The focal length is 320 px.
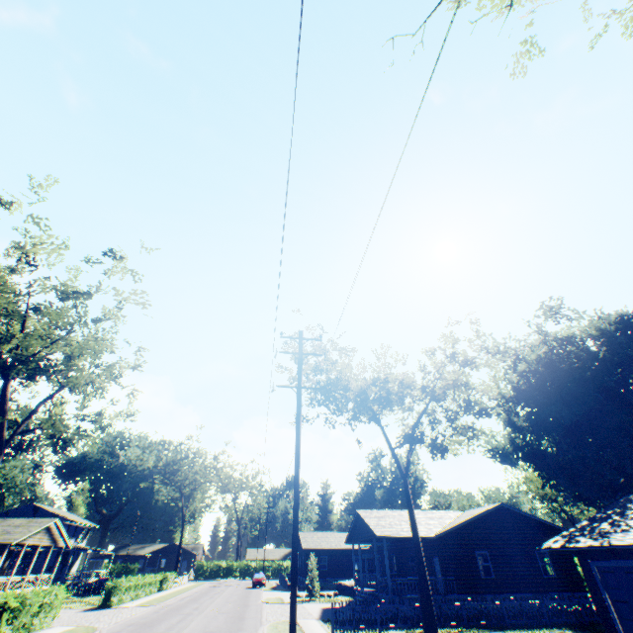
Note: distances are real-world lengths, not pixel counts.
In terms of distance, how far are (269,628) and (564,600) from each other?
1743 centimetres

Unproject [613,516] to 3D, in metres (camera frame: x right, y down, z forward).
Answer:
(13.56, 9.14, 14.44)

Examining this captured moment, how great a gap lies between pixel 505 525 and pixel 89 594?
1730 inches

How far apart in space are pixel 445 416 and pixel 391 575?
25.6 metres

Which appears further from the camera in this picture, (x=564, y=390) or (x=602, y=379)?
(x=564, y=390)

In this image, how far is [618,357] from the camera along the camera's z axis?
32062mm

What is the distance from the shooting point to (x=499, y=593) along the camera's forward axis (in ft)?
74.3

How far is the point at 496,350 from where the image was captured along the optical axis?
133 ft

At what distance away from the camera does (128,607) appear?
85.5 ft

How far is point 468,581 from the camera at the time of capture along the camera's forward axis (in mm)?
22828

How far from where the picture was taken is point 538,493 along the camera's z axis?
71.4 metres

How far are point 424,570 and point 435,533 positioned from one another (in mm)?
7931

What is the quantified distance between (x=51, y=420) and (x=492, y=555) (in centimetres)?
3297

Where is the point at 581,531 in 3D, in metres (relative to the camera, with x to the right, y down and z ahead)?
(11.98, 9.74, 14.34)

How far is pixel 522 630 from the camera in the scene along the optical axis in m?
16.8

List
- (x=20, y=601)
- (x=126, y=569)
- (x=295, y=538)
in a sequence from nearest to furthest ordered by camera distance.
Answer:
(x=295, y=538) < (x=20, y=601) < (x=126, y=569)

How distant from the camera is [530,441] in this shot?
37812 millimetres

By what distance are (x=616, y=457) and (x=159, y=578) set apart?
5242 cm

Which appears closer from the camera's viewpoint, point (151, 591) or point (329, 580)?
point (151, 591)

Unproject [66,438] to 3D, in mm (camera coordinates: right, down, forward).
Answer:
(-17162, 8394, 21750)

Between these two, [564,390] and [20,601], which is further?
[564,390]

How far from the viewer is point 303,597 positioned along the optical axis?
1287 inches

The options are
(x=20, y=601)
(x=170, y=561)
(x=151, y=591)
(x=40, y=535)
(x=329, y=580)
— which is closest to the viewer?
(x=20, y=601)
